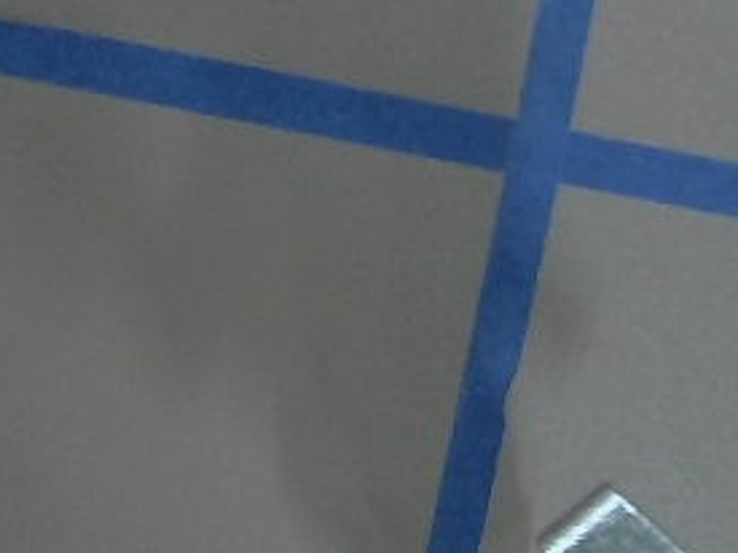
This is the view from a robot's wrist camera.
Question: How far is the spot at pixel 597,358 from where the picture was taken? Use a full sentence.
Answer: In camera coordinates, the spot at pixel 597,358 has a depth of 0.230 m.

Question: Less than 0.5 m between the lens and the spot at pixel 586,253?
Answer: yep

